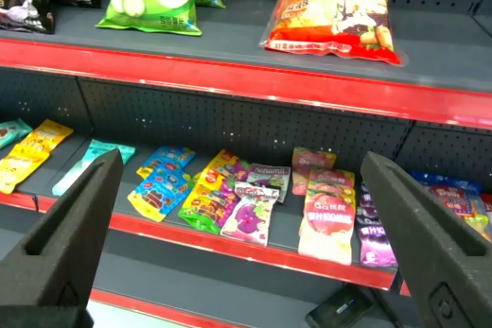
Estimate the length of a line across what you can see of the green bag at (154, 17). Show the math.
Real span ≈ 14.2 cm
Edges: (104, 17), (195, 17)
Span in the image = 195 - 104 = 91 px
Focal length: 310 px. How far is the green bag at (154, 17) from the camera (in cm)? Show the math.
Distance from the camera = focal length · real span / span in the image = 310 · 14.2 / 91 = 48.4 cm
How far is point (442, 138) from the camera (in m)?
0.705
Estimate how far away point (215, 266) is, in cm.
101.4
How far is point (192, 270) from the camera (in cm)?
100.3
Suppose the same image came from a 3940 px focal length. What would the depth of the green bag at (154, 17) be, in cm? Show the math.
Distance from the camera = focal length · real span / span in the image = 3940 · 14.2 / 91 = 614.8 cm
